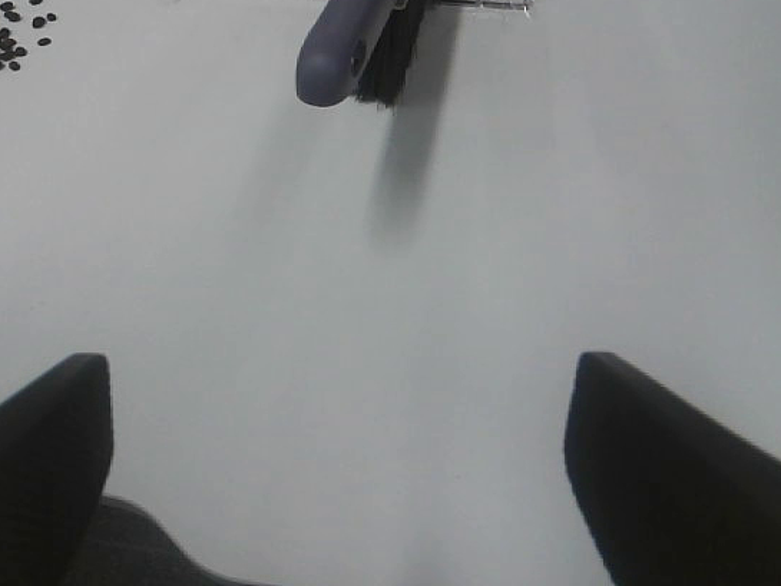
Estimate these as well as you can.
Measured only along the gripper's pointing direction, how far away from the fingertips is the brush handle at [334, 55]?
Looks like 23.1cm.

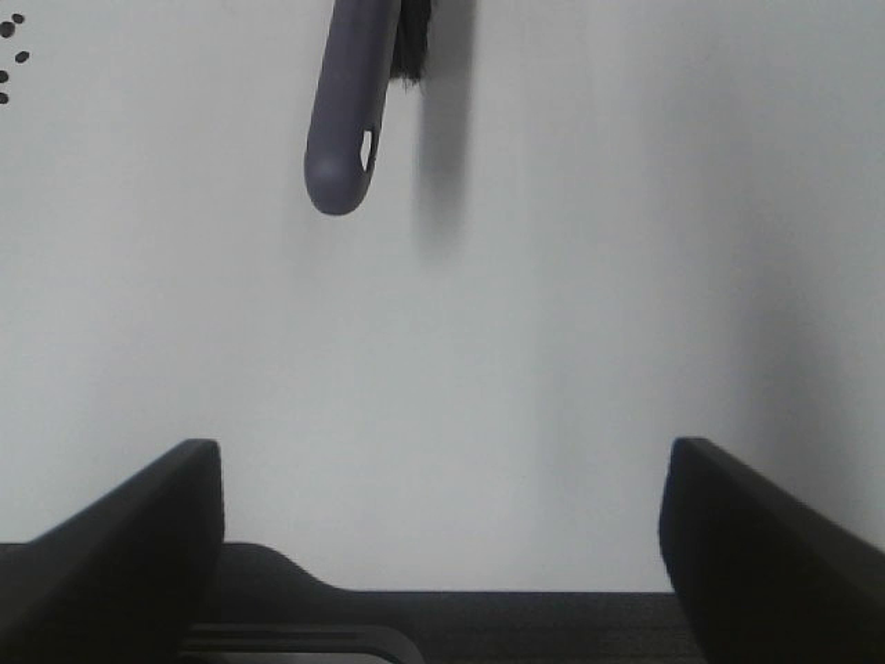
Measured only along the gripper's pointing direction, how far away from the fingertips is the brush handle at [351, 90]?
Looks like 20.9cm.

